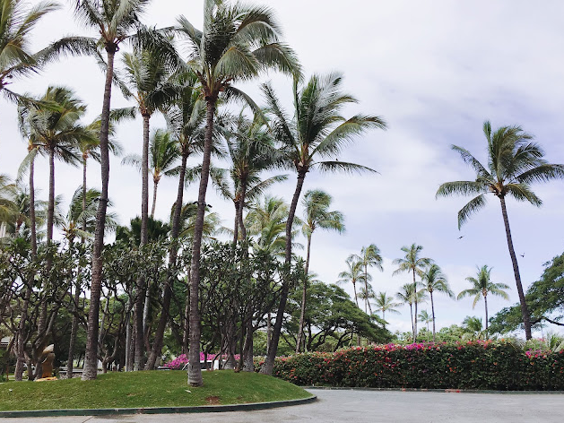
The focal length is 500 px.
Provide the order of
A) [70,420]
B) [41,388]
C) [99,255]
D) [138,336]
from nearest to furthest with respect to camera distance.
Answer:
[70,420]
[41,388]
[99,255]
[138,336]

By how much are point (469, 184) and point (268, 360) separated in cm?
1505

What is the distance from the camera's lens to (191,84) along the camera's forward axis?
2025 cm

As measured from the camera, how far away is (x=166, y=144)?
23822 mm

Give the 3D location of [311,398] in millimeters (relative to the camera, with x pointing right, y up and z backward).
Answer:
(892, -5647, -15149)

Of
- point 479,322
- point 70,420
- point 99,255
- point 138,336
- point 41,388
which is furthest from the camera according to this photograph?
point 479,322

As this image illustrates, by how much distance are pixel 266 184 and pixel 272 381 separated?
466 inches

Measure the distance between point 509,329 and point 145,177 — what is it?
27114 millimetres

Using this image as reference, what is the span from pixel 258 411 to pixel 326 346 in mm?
43762

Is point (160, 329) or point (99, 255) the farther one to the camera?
point (160, 329)

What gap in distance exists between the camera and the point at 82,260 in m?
17.8

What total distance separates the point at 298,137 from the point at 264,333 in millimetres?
38097

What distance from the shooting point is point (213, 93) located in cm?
1518

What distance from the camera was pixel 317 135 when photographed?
20439 mm

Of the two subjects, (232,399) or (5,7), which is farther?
(5,7)

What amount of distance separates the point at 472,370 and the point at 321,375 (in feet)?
23.0

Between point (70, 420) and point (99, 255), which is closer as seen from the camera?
point (70, 420)

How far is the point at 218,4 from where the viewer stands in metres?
15.2

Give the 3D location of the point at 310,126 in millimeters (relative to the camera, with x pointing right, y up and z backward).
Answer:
(1152, 3411, -20189)

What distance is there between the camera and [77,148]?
949 inches

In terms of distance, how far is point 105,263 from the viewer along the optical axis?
56.8 feet

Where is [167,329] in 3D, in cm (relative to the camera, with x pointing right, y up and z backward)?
(-993, -1020, -4337)

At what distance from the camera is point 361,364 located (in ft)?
74.7
